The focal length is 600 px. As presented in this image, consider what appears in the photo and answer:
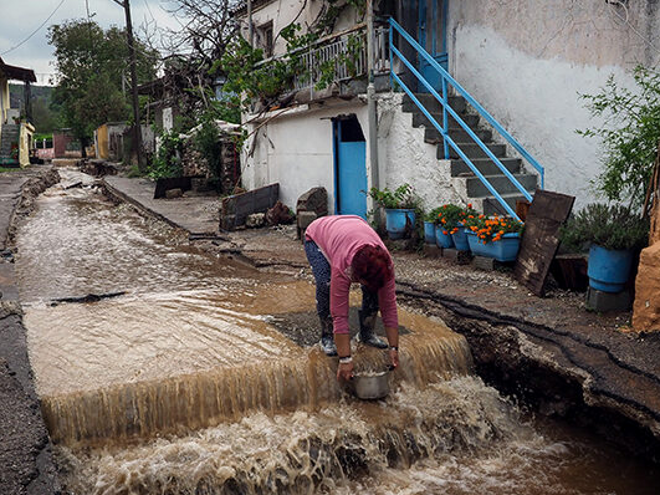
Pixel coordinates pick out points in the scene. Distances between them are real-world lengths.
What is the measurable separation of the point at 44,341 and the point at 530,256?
5126mm

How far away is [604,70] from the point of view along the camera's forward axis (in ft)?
25.0

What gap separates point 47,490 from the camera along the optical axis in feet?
9.90

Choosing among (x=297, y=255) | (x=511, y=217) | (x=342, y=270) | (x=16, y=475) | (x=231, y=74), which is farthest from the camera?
(x=231, y=74)

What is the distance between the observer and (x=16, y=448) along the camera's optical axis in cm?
330

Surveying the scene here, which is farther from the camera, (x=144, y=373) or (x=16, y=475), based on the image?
(x=144, y=373)

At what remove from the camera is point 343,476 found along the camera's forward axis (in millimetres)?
4320

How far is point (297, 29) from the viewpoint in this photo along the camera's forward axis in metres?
11.8

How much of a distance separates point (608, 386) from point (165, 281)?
5754mm

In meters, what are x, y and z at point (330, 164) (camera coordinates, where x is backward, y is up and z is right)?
(-11.64, 1.60, 0.00)

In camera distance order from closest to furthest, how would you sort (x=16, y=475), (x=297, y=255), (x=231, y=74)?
(x=16, y=475) → (x=297, y=255) → (x=231, y=74)

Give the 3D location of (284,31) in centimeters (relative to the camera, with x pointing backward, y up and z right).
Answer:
(-1213, 433, -92)

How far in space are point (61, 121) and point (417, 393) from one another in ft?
163

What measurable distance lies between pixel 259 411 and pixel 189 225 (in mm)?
8375

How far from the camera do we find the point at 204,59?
19977 mm

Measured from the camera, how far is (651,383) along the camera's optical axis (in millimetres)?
4295

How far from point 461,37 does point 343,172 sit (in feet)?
10.3

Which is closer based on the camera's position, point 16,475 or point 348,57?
point 16,475

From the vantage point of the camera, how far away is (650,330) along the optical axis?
5055 millimetres

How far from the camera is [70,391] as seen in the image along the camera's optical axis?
432 cm

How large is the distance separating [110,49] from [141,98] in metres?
9.34

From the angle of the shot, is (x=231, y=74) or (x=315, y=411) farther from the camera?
(x=231, y=74)

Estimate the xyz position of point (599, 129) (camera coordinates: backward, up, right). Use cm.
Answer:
(-768, 151, 347)
